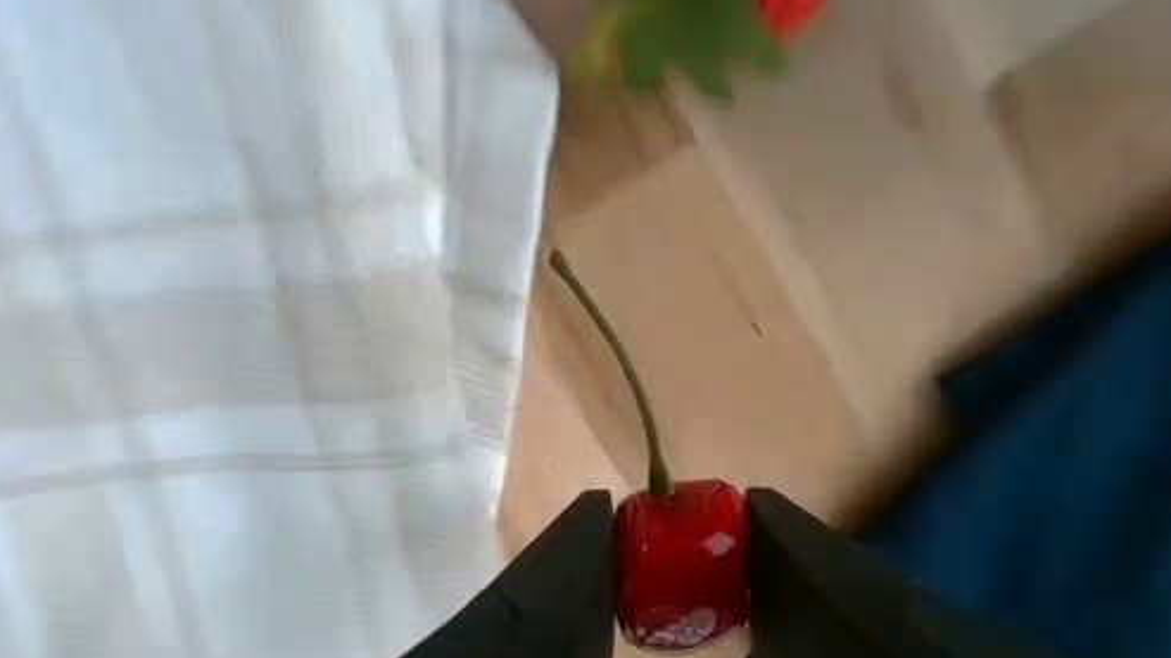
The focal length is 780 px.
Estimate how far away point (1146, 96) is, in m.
0.131
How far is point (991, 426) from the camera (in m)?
0.138
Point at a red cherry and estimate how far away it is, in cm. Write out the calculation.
Location: (680, 535)
Edges: (681, 483), (681, 652)
Span in pixels = 652 − 483 = 169 px
Actual span ≈ 2.1 cm
Depth = focal length × actual span ÷ span in pixels = 780 × 2.1 ÷ 169 = 9.7 cm
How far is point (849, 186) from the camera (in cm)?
13.6
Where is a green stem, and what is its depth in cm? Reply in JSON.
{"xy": [659, 481], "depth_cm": 10.0}
